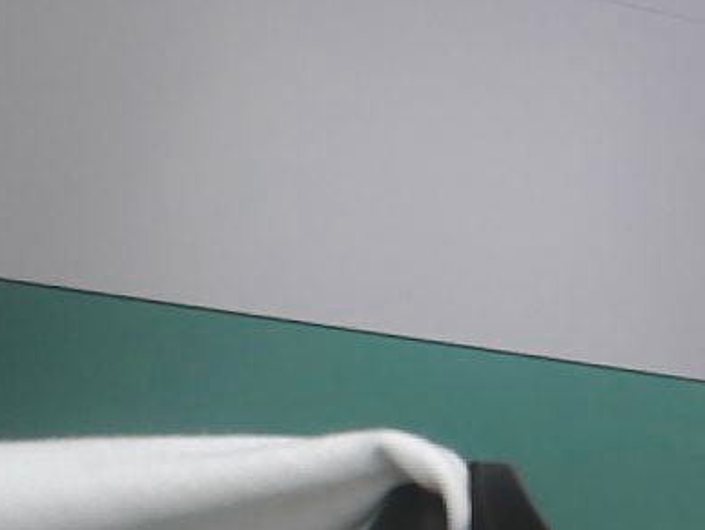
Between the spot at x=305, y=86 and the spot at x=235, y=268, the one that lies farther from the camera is the spot at x=305, y=86.
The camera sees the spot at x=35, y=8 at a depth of 600 millimeters.
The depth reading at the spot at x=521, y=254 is 556 millimeters.
